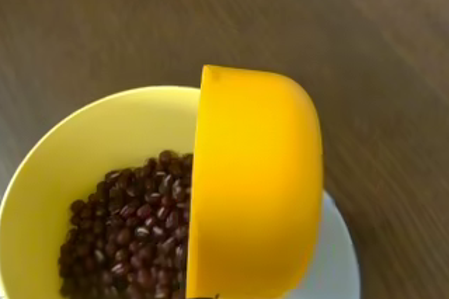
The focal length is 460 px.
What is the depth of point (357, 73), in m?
0.305
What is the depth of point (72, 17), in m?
0.351
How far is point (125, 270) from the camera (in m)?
0.198
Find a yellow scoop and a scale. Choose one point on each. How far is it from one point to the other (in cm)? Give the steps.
Yellow scoop: at (258, 190), depth ≈ 11.2 cm
Scale: at (334, 280), depth ≈ 20.1 cm
Offset across the image ≈ 6.2 cm
Depth offset = 20.1 - 11.2 = 8.9 cm
Straight-line distance = √(offset across the image² + depth offset²) = √(6.2² + 8.9²) = 10.8 cm
